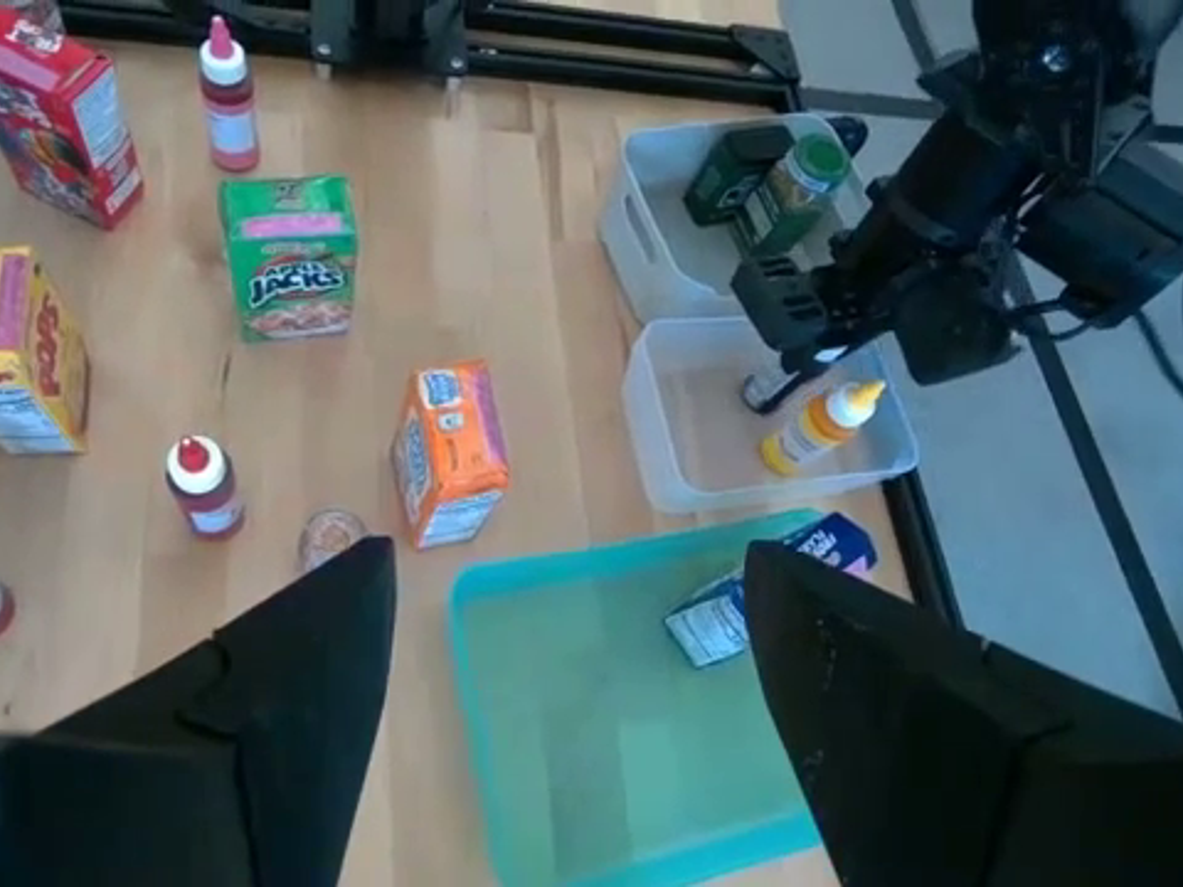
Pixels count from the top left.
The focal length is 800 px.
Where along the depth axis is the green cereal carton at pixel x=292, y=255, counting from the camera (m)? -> 0.462
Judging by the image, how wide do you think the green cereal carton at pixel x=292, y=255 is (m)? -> 0.072
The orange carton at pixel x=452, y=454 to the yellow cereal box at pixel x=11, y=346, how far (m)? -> 0.220
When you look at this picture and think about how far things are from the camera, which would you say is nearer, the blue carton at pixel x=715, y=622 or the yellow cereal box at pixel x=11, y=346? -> yellow cereal box
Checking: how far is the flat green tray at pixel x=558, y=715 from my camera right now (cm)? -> 49.4
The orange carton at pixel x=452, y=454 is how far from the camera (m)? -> 0.410
